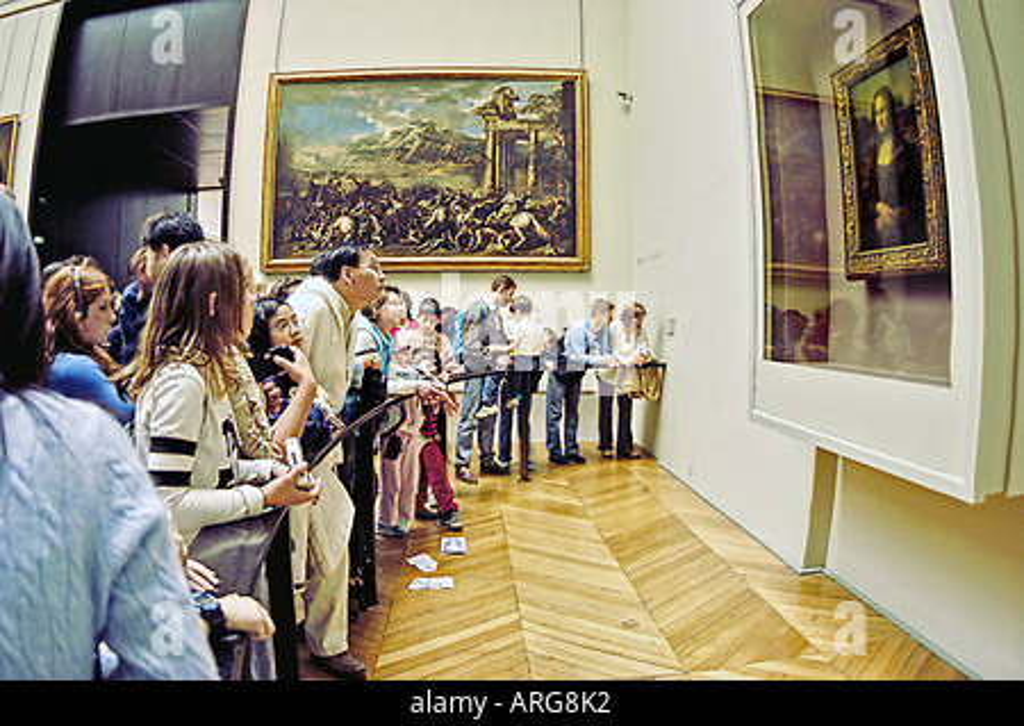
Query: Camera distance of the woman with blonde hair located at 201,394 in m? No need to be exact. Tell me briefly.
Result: The camera is 1.9 m from the woman with blonde hair located at 201,394.
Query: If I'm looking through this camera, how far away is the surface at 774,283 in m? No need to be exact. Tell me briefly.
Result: The surface at 774,283 sits about 3.1 m away.
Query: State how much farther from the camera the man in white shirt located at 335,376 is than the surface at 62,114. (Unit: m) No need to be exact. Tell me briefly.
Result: The man in white shirt located at 335,376 is farther by 0.7 m.
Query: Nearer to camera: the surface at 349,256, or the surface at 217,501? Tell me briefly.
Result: The surface at 217,501 is closest.
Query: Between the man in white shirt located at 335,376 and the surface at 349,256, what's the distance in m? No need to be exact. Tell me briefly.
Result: Estimated: 0.6 m.
